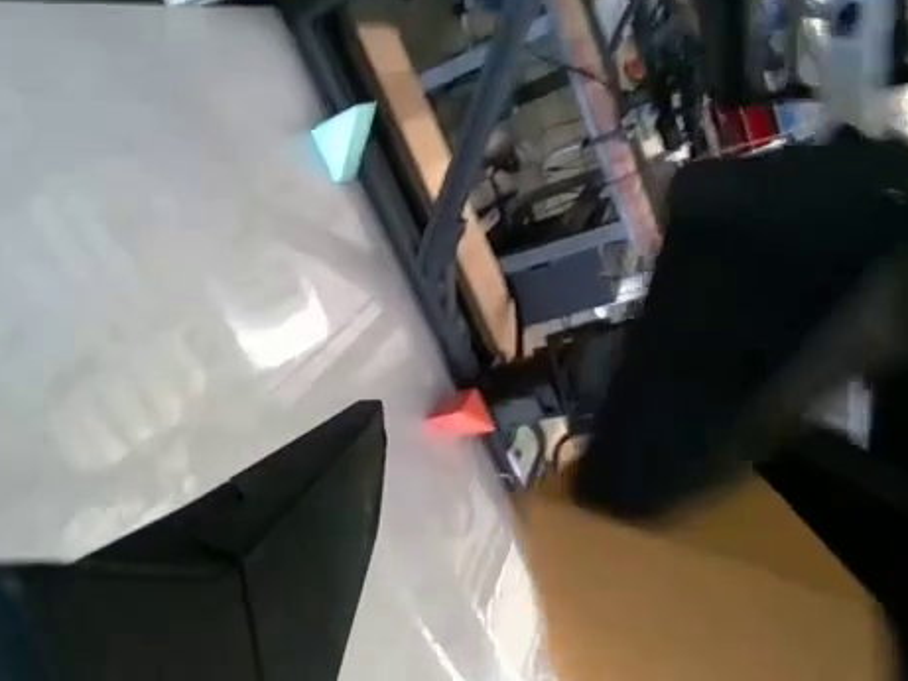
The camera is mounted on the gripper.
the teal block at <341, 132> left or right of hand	left
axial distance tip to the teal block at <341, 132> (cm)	37.2
